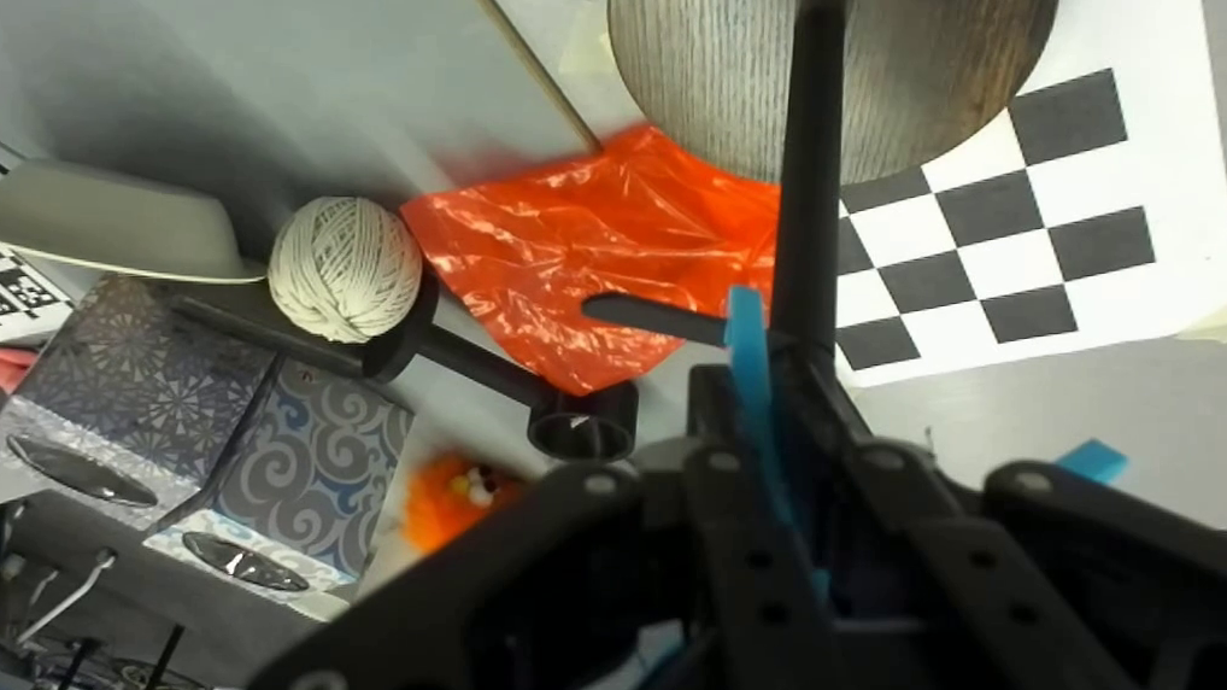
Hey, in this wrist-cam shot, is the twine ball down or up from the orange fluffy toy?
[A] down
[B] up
[B]

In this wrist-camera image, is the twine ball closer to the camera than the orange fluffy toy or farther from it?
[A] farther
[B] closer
[B]

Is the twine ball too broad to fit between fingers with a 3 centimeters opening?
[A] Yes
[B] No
[A]

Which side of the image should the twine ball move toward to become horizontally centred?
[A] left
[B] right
[B]

